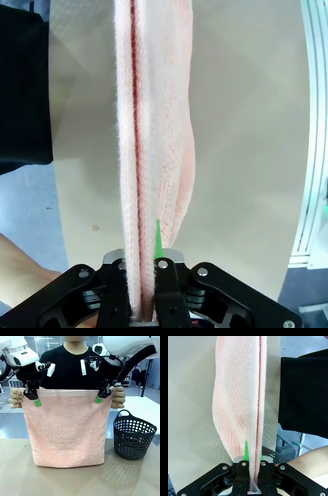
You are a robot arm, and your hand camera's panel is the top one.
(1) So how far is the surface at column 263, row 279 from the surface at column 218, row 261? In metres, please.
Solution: 0.139 m
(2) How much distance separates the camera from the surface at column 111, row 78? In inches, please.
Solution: 20.3 in
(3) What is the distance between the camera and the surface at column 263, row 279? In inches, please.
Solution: 22.0 in
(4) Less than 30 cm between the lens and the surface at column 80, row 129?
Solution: no
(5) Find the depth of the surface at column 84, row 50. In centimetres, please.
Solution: 51.0 cm
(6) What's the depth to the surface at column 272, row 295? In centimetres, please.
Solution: 56.7 cm
